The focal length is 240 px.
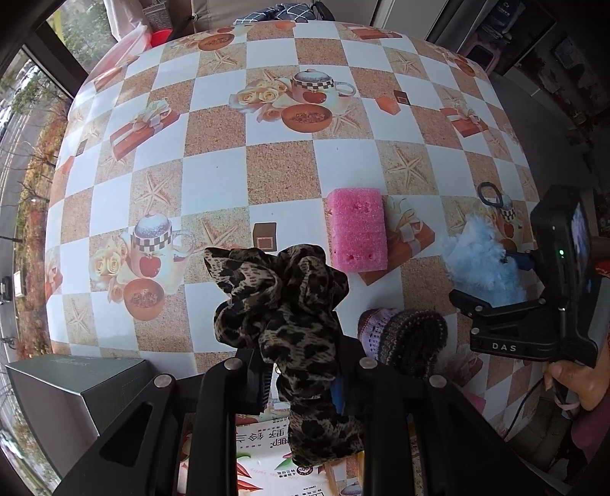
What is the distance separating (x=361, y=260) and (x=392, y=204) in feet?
0.237

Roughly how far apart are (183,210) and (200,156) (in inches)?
2.29

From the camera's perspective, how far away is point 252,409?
0.067 m

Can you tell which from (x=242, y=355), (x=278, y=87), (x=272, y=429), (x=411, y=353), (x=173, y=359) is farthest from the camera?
(x=278, y=87)

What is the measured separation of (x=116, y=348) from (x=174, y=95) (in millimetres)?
304

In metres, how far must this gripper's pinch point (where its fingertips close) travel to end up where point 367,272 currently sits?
0.099

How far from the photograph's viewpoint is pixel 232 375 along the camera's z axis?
7.2 cm

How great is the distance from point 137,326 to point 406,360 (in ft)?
0.778

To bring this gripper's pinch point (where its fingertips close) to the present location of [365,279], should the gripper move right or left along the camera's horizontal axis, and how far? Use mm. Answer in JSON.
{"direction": "right", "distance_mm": 59}

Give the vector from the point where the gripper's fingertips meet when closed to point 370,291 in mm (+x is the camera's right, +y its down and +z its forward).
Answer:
(65, -7, 73)

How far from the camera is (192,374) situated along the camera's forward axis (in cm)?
18.7

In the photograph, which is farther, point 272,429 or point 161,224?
point 161,224

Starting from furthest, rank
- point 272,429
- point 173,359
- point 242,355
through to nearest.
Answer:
point 173,359, point 272,429, point 242,355

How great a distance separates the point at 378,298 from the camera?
0.203m

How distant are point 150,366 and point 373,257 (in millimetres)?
237

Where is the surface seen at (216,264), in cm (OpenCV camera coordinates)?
(-3.4, 0.2, 9.2)

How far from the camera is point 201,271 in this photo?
0.641 feet

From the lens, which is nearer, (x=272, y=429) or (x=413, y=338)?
(x=413, y=338)

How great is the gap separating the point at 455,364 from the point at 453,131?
11.39 inches

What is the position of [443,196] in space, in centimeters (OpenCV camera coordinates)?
(15.8, -7.1, 21.6)

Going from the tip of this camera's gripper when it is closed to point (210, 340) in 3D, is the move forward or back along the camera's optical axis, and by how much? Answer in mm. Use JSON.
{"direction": "forward", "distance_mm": 60}

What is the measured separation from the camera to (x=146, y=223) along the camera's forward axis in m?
0.196

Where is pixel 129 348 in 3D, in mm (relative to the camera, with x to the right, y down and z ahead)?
(-176, 91, 184)

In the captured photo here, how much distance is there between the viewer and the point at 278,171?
20.7cm

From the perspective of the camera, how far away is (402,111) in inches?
8.75

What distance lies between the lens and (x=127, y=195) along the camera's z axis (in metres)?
0.196

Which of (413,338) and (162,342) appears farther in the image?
(162,342)
